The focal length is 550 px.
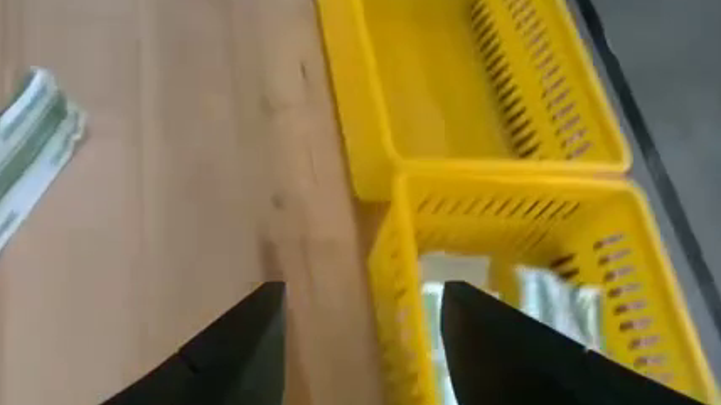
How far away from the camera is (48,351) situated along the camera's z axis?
0.17 meters

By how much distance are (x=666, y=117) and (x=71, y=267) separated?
202.8cm

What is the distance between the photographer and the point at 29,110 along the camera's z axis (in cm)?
20.7

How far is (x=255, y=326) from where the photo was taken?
82 mm

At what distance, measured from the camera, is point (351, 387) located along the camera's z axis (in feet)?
0.69

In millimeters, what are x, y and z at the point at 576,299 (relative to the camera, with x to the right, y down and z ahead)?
(85, 38, 222)

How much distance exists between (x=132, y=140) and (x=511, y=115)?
7.39 inches

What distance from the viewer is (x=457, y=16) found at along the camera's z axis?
320mm

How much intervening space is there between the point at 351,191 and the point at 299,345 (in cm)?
7.5

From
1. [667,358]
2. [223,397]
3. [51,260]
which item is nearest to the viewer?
[223,397]

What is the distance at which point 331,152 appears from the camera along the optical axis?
25.4cm

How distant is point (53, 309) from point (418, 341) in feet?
0.41

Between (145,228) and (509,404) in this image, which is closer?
(509,404)

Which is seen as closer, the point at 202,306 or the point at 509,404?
the point at 509,404

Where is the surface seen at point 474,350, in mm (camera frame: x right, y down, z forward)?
(18, 24, 90)

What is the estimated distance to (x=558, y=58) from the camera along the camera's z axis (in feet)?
0.88

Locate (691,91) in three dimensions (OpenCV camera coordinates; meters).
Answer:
(1.142, -0.382, 1.974)

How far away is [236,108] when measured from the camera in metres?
0.24

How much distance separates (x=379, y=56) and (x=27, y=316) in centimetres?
20.3

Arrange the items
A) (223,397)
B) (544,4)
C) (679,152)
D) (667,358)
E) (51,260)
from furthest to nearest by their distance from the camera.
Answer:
(679,152)
(544,4)
(667,358)
(51,260)
(223,397)

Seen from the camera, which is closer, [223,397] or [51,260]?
[223,397]

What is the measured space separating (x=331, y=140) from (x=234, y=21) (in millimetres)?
78

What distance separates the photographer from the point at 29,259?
0.18 meters
